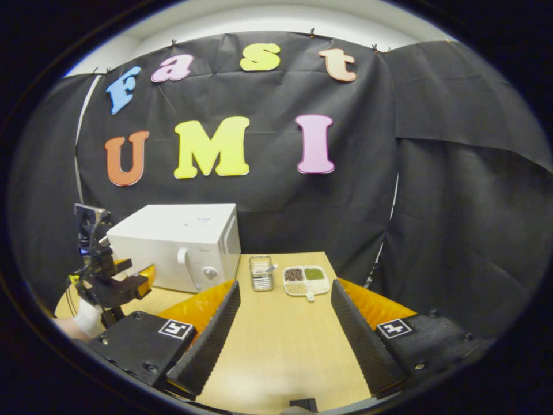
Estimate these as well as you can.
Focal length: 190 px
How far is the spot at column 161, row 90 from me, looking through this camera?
~23.9 in
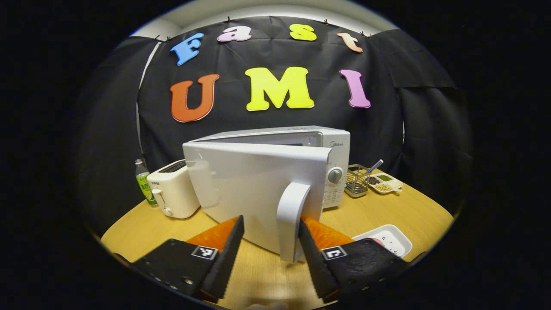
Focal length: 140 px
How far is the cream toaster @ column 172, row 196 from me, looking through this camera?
~10.7 in
